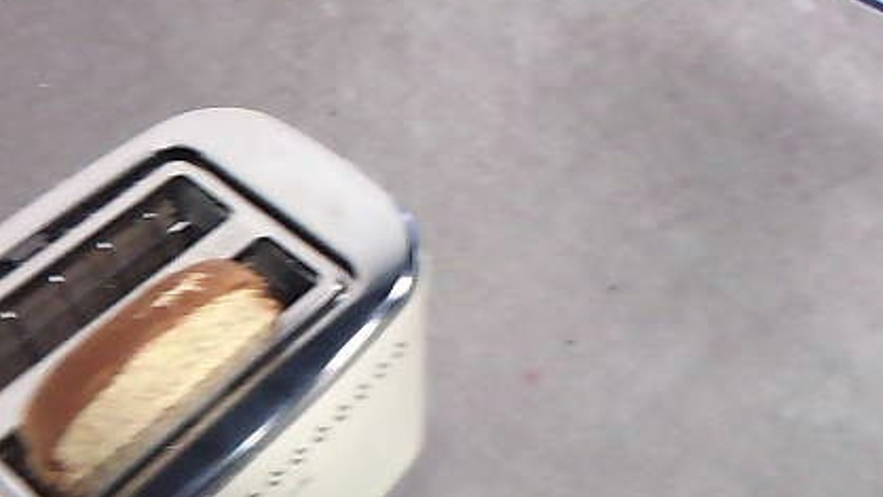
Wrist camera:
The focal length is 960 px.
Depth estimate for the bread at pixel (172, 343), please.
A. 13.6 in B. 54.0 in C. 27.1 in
A
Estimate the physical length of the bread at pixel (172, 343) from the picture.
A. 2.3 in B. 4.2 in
B
